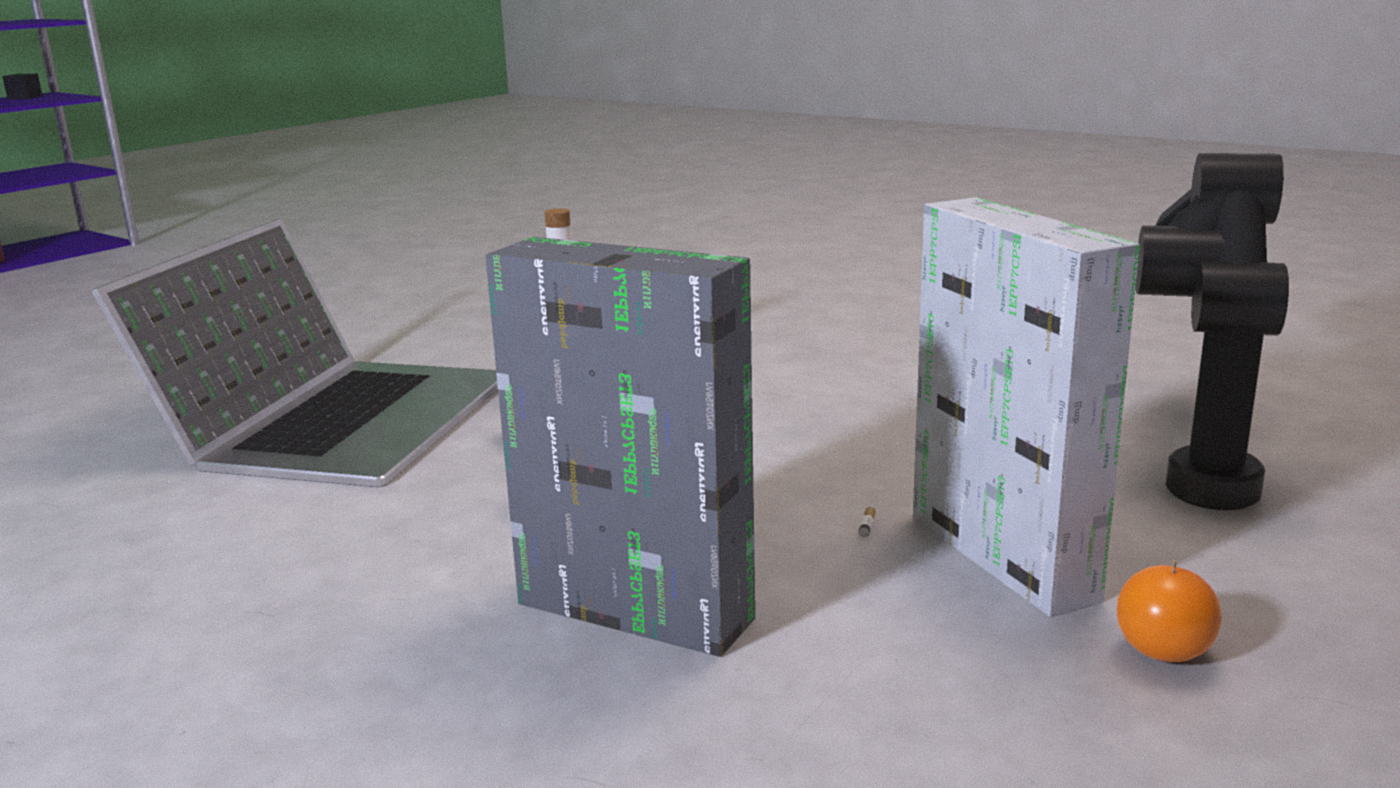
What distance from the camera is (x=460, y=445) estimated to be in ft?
4.452

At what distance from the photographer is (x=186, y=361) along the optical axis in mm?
1338

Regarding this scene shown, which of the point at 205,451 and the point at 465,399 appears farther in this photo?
the point at 465,399

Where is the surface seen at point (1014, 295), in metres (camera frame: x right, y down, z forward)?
(0.249, -0.078, 0.952)

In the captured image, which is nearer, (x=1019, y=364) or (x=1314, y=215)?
(x=1019, y=364)

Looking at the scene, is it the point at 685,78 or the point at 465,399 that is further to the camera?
the point at 685,78

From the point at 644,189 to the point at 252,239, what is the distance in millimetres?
1340

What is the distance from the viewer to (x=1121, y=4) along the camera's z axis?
3155 millimetres

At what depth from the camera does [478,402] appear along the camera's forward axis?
4.813 ft

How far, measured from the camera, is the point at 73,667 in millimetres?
953

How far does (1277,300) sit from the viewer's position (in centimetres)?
107.9

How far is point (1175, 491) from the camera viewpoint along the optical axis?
3.851ft

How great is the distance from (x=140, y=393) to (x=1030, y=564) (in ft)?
3.776

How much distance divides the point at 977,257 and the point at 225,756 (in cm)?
68.6

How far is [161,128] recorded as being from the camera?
140.35 inches

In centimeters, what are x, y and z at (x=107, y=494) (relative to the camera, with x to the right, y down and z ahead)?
(-62.2, 10.6, 126.0)

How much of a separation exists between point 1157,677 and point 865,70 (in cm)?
302.3
